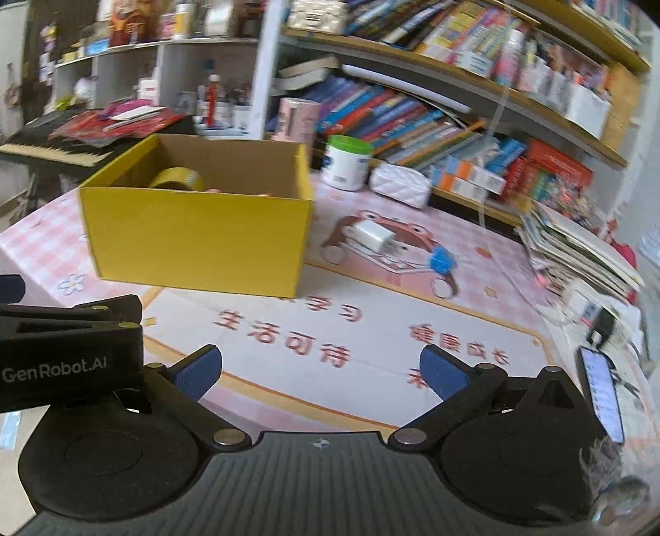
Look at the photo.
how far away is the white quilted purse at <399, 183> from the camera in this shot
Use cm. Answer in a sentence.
The white quilted purse at <399, 183> sits 60.2 centimetres from the camera.
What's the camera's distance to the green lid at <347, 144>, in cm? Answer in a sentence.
The green lid at <347, 144> sits 60.7 centimetres from the camera.
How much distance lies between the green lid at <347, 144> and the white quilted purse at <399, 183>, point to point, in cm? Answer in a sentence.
The vector from the green lid at <347, 144> to the white quilted purse at <399, 183> has a length of 13.8 centimetres.
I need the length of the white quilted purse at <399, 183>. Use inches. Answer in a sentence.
The longest side of the white quilted purse at <399, 183> is approximately 5.0 inches.
